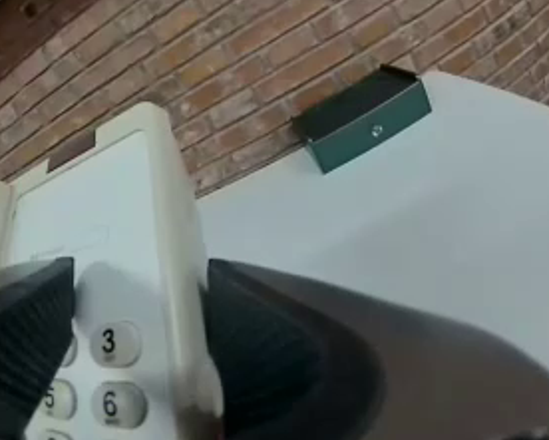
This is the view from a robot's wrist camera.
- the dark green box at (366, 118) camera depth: 572 mm
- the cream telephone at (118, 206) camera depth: 107 mm
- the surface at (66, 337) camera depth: 93 mm
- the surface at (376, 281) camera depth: 425 mm
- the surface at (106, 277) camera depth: 101 mm
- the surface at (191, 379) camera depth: 91 mm
